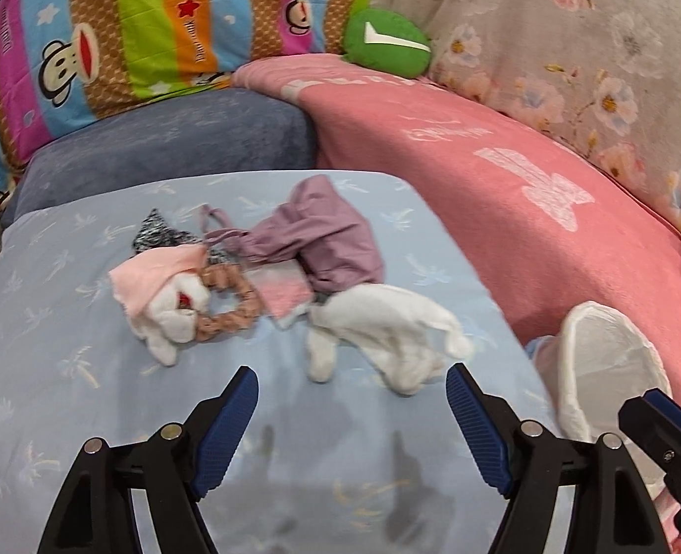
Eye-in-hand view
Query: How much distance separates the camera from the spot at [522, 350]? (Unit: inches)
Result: About 9.6 inches.
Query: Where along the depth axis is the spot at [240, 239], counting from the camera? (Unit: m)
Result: About 0.245 metres.
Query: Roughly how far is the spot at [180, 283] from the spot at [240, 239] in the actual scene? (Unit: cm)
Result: About 6.7 centimetres.
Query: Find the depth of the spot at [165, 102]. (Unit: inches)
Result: About 26.5 inches.
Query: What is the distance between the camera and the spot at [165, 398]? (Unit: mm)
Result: About 174 millimetres.
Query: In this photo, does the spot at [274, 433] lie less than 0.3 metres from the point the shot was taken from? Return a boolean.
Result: True
